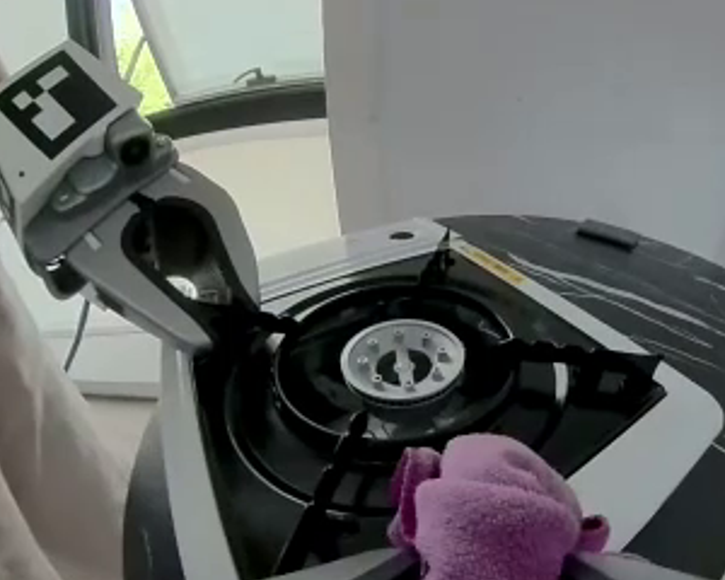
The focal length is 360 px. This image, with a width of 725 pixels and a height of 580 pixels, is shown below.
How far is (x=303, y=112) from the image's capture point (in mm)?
1124

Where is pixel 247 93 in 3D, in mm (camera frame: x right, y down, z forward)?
(-369, -600, 1134)

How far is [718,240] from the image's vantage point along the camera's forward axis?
72.8 centimetres

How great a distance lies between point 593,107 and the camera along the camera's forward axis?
696 millimetres

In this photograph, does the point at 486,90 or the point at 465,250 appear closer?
the point at 465,250

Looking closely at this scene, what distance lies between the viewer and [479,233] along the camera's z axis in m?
0.563

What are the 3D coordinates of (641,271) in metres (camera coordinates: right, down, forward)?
(0.383, -0.044, 0.418)

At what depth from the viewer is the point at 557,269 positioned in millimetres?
439

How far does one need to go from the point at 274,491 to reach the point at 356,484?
36 millimetres

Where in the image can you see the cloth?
(484,549)

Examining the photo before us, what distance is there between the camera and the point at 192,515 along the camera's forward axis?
0.459ft

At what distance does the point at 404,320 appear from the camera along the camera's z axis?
22.8 centimetres

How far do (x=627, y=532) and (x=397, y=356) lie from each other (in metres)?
0.152

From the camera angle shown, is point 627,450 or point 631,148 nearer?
point 627,450

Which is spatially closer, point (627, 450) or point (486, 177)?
point (627, 450)

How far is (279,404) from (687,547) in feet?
0.841

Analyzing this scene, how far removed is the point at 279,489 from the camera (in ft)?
0.463

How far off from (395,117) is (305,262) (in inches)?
24.25
